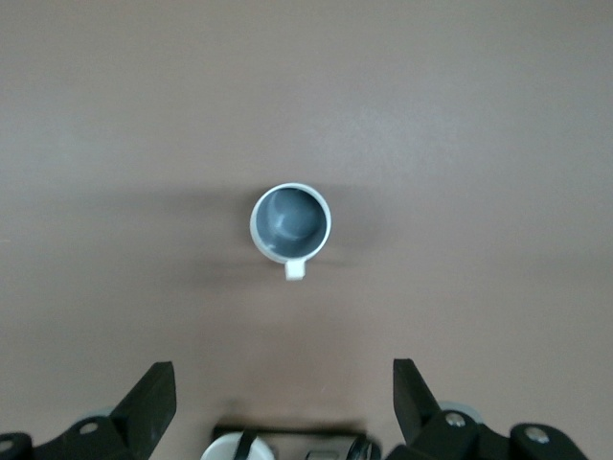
Quick sanity check: the cup at 289,220 more than 100 cm out from the camera? (Y/N) -> N
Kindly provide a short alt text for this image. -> A mug on a plain surface, seen from above by a camera mounted on a black gripper.
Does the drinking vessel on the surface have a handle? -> Yes, it has a handle.
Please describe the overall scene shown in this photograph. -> The photograph shows a mug standing on a plain, beige-grey surface, viewed from above. The black jaws of a gripper extend into the lower corners of the view, and part of a device with a white rounded element is visible at the bottom edge. Soft shadows fall across the otherwise empty surface.
